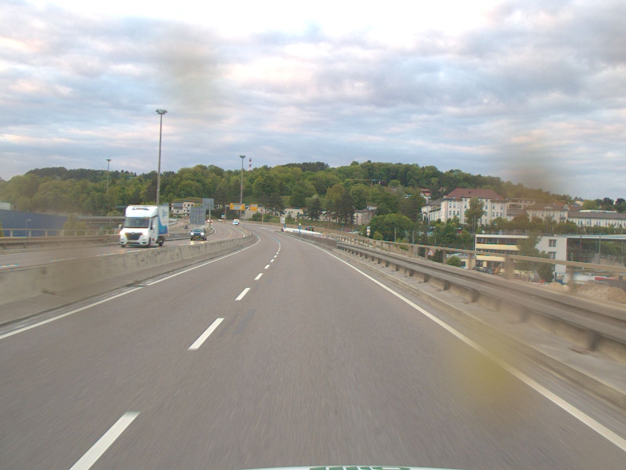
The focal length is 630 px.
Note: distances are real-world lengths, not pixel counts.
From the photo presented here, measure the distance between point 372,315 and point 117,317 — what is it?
4.64 metres

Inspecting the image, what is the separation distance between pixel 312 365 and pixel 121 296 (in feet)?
29.2

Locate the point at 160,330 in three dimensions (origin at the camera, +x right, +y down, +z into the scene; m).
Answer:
(-2.37, 1.42, 9.90)

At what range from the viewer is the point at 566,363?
6.83 meters

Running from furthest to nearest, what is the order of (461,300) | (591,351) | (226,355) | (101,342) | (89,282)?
(89,282)
(461,300)
(101,342)
(226,355)
(591,351)

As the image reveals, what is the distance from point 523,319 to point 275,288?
8.62 m

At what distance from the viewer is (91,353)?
8.16 m

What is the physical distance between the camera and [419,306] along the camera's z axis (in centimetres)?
1332

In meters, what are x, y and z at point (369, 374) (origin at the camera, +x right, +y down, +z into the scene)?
(0.62, 1.46, 6.95)

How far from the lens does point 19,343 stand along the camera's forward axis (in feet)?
28.5

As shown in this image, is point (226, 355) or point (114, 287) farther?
point (114, 287)

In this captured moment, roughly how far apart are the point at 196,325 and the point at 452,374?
5.03 metres

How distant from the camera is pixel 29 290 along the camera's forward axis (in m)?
12.8

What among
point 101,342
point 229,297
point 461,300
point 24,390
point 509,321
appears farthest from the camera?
point 229,297

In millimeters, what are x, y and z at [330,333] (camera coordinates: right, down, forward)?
(262, 1443, 9717)

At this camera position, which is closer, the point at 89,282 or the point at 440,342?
the point at 440,342

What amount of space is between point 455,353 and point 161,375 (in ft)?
12.1

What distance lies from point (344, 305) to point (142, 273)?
9.51m

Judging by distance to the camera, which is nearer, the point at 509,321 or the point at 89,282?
the point at 509,321

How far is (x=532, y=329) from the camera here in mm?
9152

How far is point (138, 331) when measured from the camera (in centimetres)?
990

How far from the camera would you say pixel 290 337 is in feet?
31.0

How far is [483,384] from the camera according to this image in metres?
6.55
